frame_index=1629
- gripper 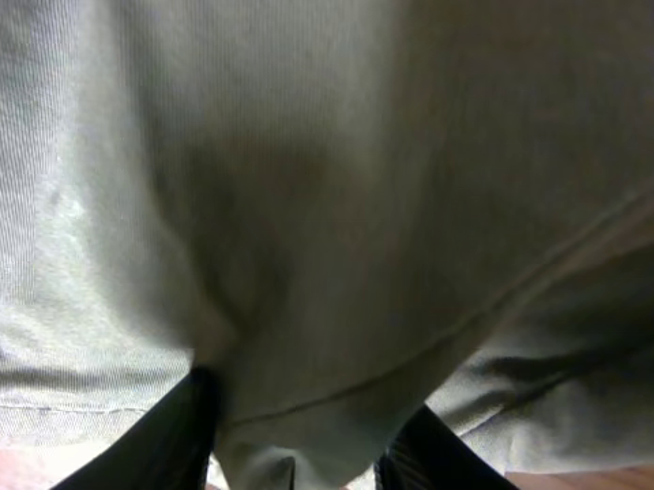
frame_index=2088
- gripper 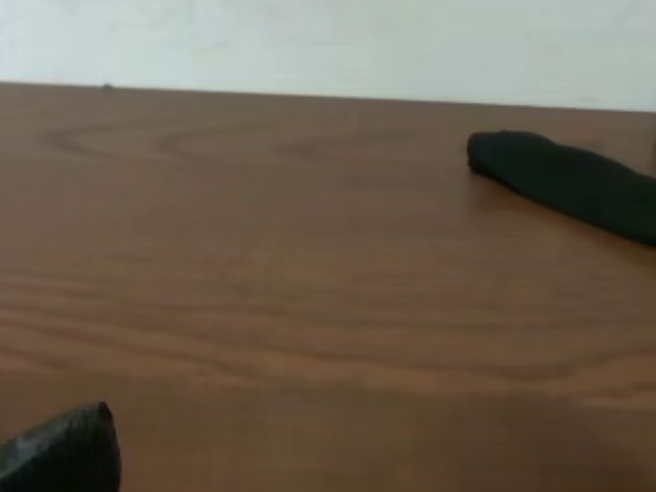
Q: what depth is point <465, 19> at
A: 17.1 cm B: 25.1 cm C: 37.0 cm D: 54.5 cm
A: D
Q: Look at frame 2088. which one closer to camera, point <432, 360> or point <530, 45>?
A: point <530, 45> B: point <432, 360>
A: B
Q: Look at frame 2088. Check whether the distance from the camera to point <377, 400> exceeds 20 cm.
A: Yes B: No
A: A
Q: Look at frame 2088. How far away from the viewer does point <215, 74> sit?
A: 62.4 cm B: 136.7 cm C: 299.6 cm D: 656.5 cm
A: A
